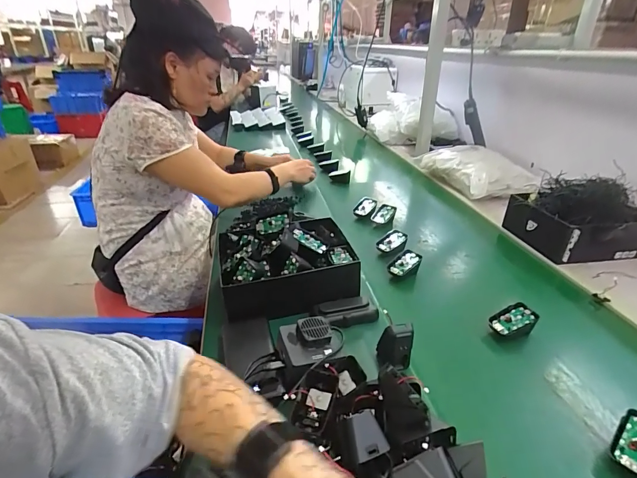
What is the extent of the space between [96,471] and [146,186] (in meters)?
0.72

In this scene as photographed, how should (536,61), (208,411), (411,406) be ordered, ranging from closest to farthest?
(208,411), (411,406), (536,61)

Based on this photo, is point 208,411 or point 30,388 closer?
point 30,388

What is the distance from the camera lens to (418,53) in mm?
2258

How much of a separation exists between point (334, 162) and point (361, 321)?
0.85 m

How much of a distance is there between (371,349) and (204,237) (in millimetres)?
650

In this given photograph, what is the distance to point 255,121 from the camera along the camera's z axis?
2.02 metres

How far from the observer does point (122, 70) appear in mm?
939

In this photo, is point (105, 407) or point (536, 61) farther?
point (536, 61)

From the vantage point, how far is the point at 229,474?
28.3 cm

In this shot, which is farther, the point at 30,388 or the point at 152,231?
the point at 152,231

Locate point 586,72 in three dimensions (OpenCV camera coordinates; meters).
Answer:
(0.805, -0.500, 1.100)

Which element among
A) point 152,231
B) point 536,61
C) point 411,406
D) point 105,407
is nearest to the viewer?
point 105,407

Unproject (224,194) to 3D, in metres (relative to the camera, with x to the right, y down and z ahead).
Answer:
(-0.229, -0.110, 0.890)

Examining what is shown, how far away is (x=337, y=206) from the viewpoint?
1.19 metres

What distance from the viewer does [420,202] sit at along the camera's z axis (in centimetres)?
137.6

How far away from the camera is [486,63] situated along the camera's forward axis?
1.32 metres

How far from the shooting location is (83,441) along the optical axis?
0.836 ft

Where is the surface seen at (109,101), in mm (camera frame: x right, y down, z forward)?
(-501, -330, 874)

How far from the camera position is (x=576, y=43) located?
131.5 centimetres

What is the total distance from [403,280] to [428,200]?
69.6cm

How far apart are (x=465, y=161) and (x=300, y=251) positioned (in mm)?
743

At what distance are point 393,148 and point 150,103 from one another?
1.16 meters
